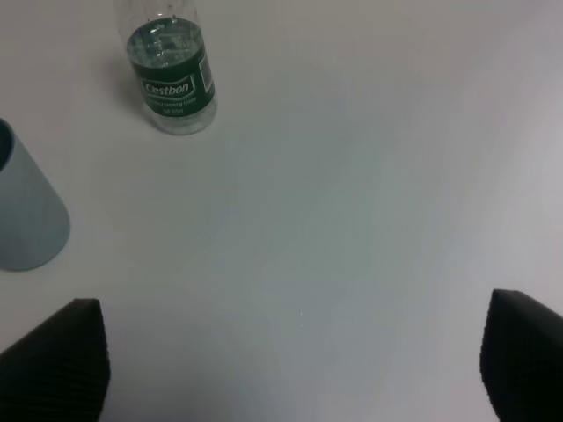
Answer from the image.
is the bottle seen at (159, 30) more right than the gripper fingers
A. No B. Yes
A.
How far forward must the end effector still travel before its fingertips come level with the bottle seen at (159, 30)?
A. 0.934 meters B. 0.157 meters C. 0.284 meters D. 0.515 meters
C.
